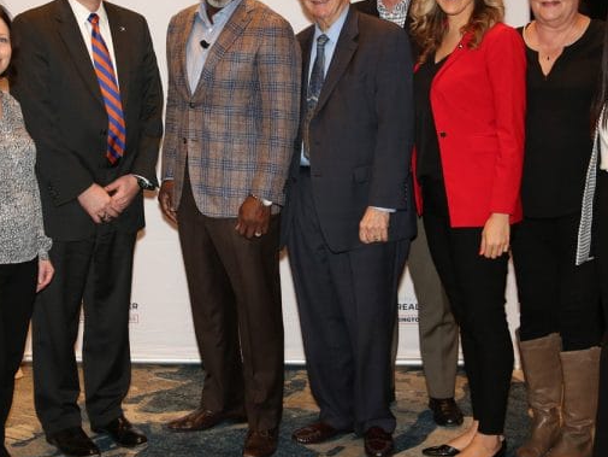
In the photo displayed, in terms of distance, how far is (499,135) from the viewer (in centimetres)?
351

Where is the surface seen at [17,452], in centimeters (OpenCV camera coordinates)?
(-104, 81, 390)

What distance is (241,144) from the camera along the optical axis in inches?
147

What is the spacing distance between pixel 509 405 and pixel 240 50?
1890mm

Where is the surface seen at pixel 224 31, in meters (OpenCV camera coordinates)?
(-0.27, -0.67, 3.71)

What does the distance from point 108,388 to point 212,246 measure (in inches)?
26.5

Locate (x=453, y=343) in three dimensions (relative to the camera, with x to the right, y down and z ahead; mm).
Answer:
(591, 454, 4394)

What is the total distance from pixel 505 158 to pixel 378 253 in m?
0.60

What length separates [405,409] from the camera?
451cm

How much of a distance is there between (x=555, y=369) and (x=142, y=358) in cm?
206

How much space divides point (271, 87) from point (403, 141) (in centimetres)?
48

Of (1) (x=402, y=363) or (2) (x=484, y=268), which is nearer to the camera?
(2) (x=484, y=268)

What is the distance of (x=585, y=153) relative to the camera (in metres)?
3.58

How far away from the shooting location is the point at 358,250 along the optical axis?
3851 mm

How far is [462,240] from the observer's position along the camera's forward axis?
3628mm

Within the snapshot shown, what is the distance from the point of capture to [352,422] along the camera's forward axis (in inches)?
163

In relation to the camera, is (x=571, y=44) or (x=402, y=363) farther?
(x=402, y=363)

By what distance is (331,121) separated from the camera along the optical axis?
3749 millimetres

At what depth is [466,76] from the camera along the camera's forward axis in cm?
353

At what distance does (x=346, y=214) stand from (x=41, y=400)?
1298 mm
